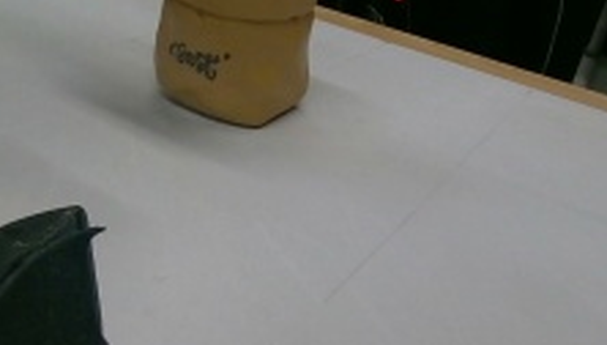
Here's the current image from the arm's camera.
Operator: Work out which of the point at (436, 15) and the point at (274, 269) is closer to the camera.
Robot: The point at (274, 269).
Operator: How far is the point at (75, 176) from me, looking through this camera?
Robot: About 26.4 cm.
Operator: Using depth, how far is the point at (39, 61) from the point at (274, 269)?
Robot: About 22.7 cm.
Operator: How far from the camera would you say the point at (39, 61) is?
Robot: About 36.5 cm.
